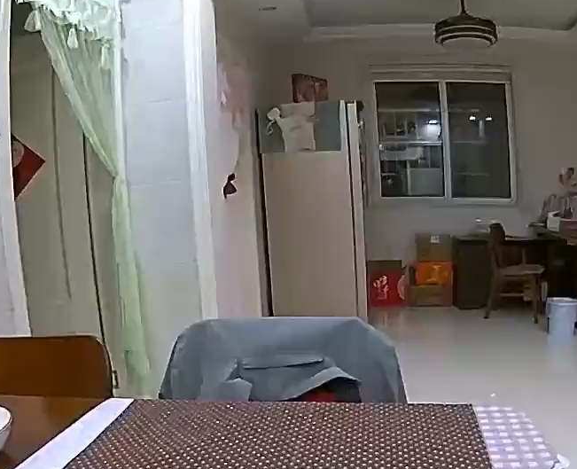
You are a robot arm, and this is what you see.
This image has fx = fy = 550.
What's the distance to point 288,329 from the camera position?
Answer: Roughly 45.9 in.
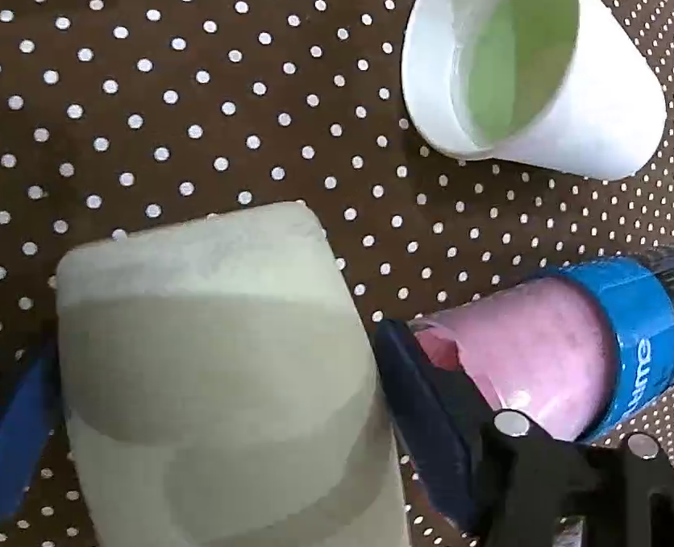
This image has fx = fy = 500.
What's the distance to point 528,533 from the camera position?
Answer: Roughly 2.4 in.
